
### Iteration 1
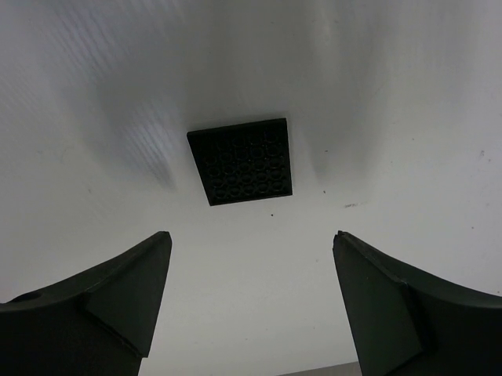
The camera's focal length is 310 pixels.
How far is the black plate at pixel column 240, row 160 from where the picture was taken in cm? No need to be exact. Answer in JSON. {"result_cm": 16}

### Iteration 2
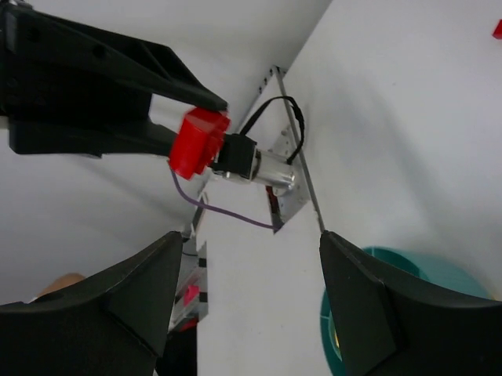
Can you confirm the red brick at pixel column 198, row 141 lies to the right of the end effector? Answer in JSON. {"result": false}
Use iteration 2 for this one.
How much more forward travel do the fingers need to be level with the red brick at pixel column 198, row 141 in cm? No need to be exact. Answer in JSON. {"result_cm": 5}
